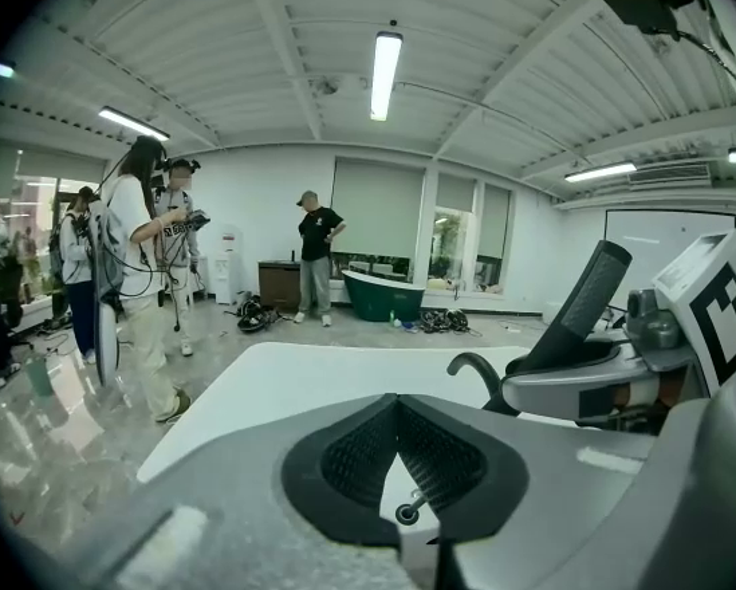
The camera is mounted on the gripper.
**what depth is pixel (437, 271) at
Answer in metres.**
The camera is 3.48 m from pixel (437, 271).

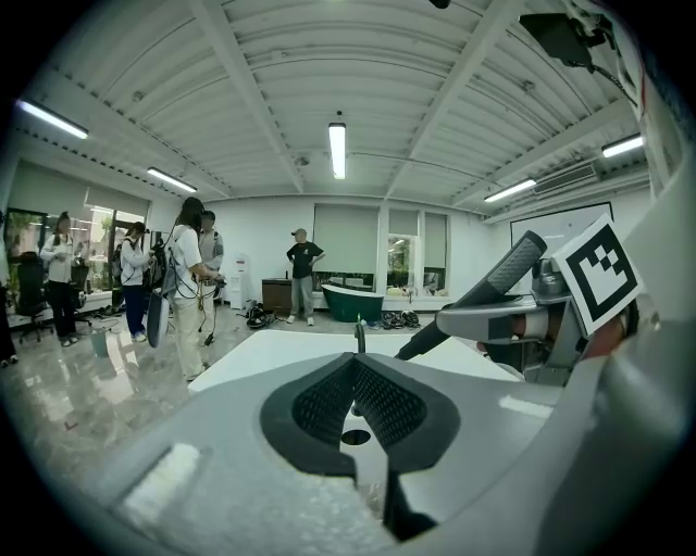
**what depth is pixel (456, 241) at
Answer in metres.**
The camera is 3.70 m from pixel (456, 241).

